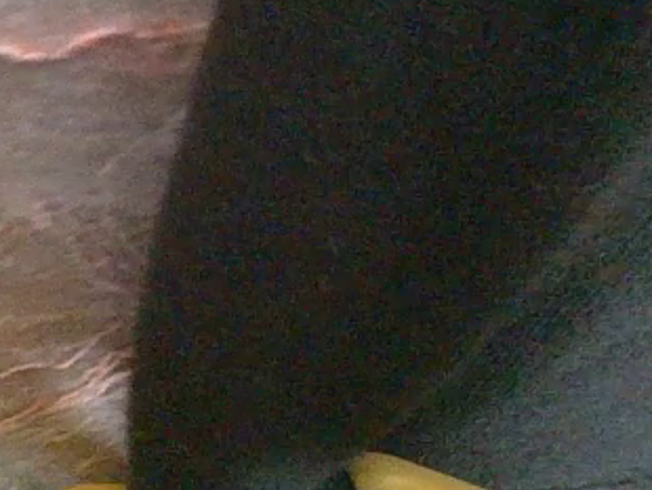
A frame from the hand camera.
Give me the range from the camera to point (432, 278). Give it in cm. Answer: 7.1 centimetres.
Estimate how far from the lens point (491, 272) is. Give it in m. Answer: 0.074 metres.
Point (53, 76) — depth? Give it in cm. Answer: 4.9 centimetres.
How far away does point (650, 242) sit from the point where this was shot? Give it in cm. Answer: 8.3 centimetres.
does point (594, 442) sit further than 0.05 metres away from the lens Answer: Yes.
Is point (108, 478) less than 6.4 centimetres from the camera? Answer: No.
